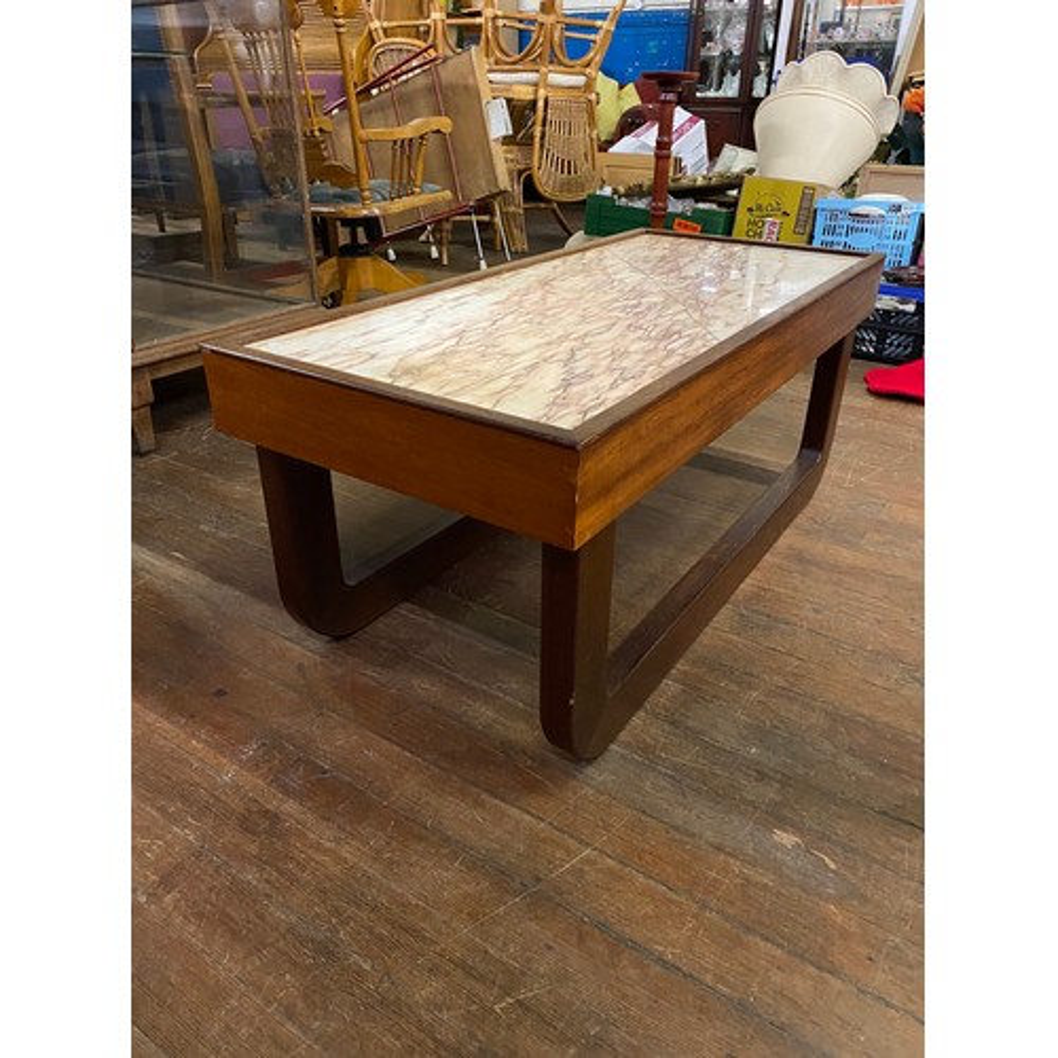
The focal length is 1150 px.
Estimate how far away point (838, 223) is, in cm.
327.1
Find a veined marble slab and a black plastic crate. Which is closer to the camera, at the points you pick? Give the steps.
Veined marble slab: at (568, 324), depth ≈ 179.5 cm
Black plastic crate: at (891, 335), depth ≈ 303.9 cm
Comparison: 179.5 < 303.9
Answer: veined marble slab
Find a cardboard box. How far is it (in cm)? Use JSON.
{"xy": [777, 210], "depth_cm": 343.2}
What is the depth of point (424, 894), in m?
1.523
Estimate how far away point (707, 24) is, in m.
4.871
